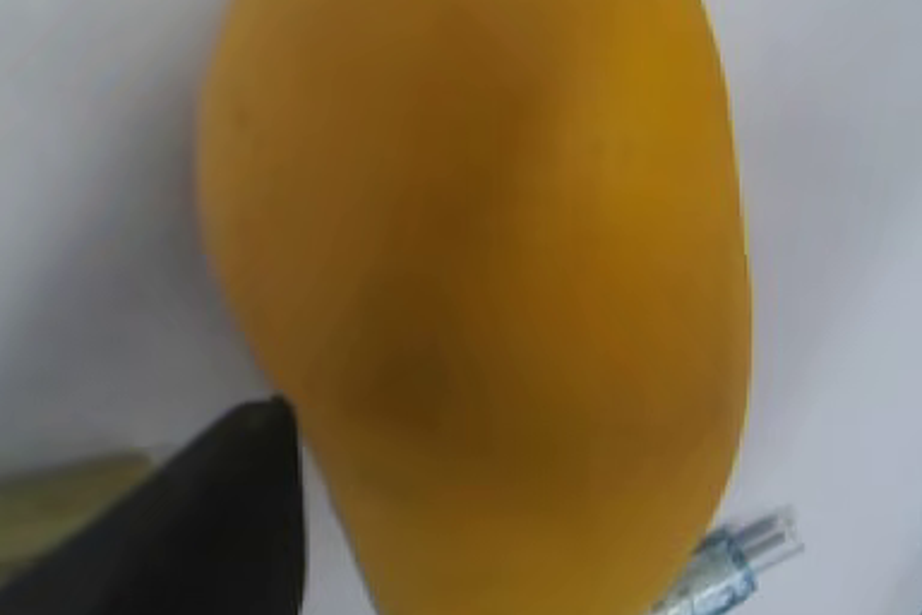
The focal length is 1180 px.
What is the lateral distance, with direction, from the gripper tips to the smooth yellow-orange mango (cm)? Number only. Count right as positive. -1.5
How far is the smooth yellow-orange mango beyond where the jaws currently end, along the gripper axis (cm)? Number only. 1.5
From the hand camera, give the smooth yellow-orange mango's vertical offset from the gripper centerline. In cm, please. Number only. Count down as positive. -3.0
